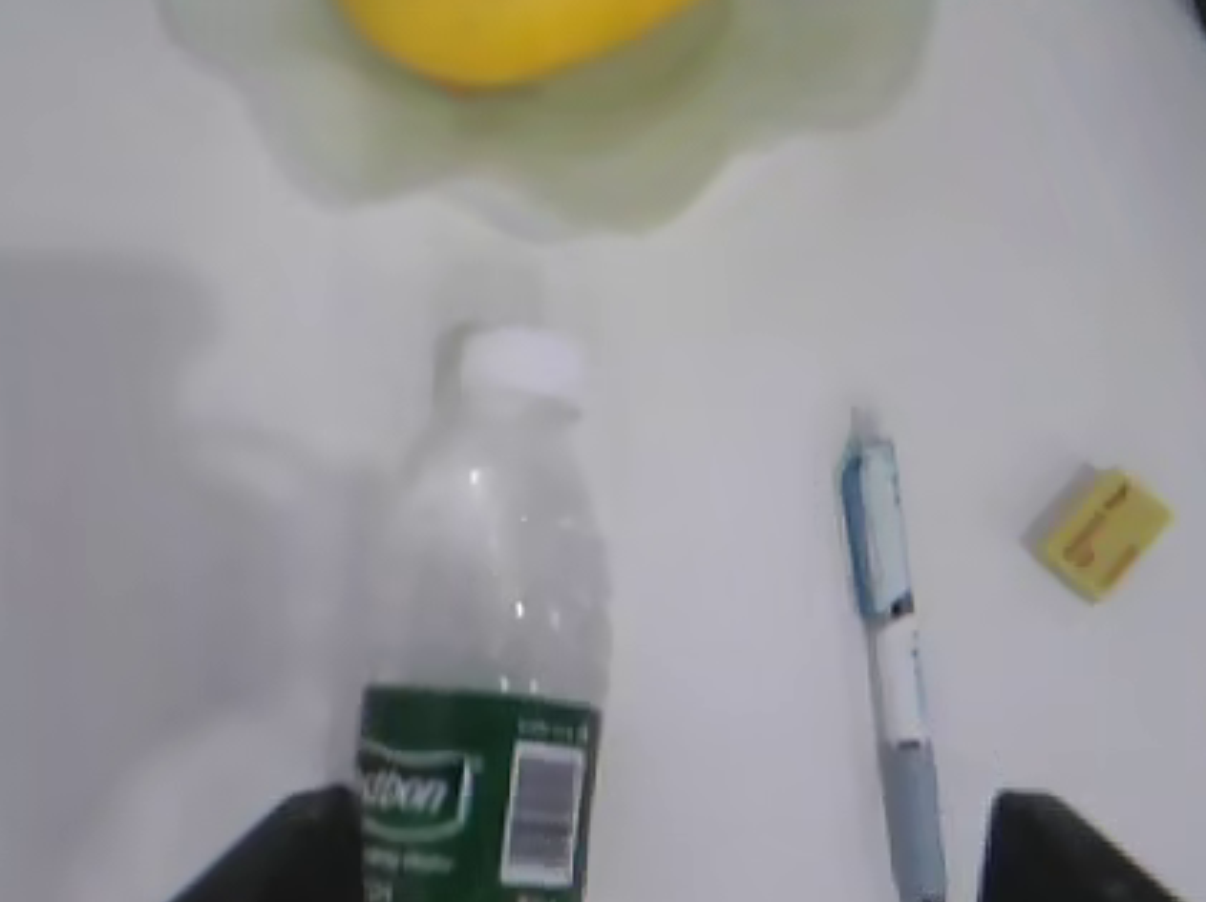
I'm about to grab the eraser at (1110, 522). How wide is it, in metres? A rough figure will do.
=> approximately 0.03 metres
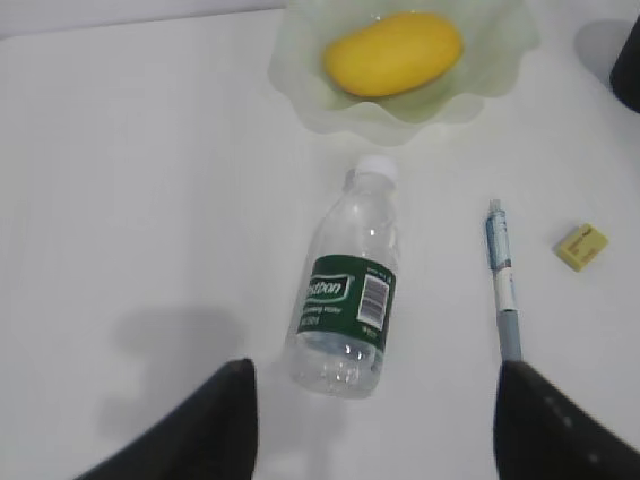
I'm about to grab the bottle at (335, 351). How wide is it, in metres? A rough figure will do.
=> approximately 0.06 metres
